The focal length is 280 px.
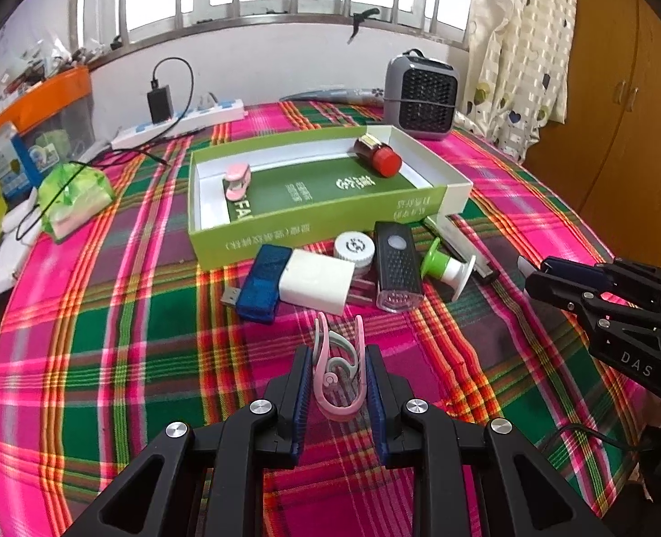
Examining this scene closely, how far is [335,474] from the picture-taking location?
0.103 m

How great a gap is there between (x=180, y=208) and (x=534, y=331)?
1.039 feet

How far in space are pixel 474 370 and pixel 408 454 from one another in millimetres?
103

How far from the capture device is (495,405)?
12.6 cm

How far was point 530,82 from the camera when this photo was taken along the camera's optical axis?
1.945ft

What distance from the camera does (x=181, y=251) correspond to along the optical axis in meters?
0.196

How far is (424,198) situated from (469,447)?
7.60 inches

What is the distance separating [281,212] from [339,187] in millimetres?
104

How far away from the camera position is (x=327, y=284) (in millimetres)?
157

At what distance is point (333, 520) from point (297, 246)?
17.3 centimetres

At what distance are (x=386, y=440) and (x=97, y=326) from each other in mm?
200

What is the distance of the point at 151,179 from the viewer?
0.278m

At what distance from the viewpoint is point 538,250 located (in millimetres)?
223

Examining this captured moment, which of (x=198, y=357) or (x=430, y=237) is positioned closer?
(x=198, y=357)

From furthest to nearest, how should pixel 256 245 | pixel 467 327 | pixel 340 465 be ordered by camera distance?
pixel 256 245 → pixel 467 327 → pixel 340 465

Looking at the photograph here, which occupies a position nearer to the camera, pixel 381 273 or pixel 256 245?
pixel 381 273

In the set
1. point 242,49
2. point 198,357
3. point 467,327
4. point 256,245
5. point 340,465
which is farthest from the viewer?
point 242,49

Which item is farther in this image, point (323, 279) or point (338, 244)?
point (338, 244)

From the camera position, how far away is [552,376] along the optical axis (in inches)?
5.31

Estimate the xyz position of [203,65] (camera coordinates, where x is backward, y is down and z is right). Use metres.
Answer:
(-0.482, -0.484, -0.301)

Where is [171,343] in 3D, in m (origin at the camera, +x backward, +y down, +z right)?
(-0.144, 0.044, -0.096)

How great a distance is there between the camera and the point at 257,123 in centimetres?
40.5

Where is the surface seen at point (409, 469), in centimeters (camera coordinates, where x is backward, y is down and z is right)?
(-10.5, 9.6, 3.8)
